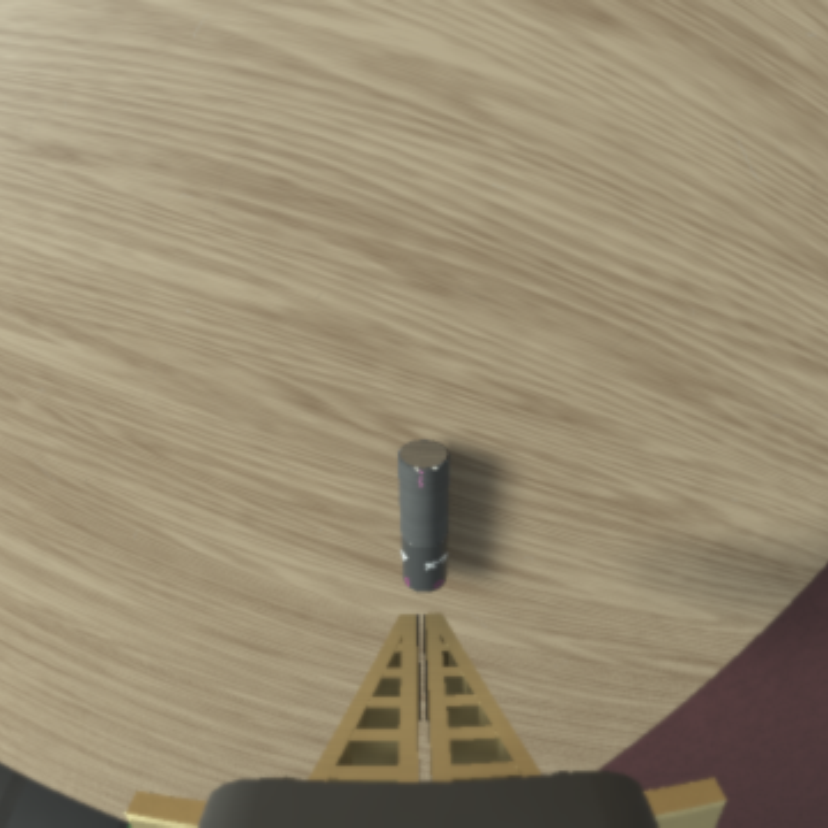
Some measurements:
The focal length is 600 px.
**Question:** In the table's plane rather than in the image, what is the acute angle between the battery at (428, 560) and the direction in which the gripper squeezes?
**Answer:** 90 degrees

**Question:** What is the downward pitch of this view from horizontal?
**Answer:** 57 degrees

